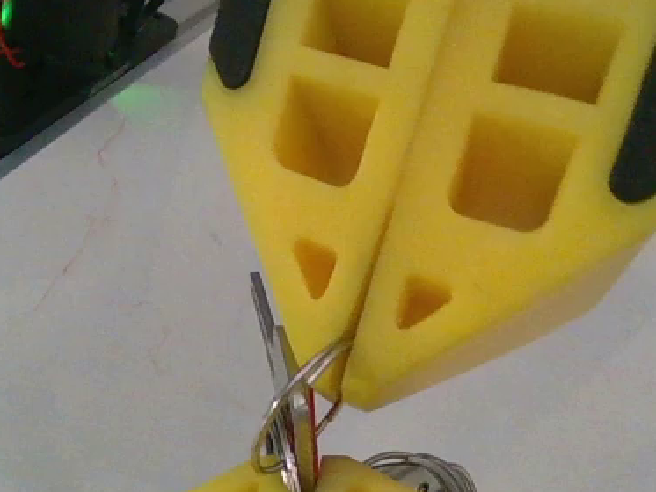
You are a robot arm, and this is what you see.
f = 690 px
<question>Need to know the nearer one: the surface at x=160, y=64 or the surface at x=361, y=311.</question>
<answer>The surface at x=361, y=311.</answer>
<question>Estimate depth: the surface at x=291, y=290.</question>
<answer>3.0 inches.</answer>
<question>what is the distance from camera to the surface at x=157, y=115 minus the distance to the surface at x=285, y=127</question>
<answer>12.5 inches.</answer>
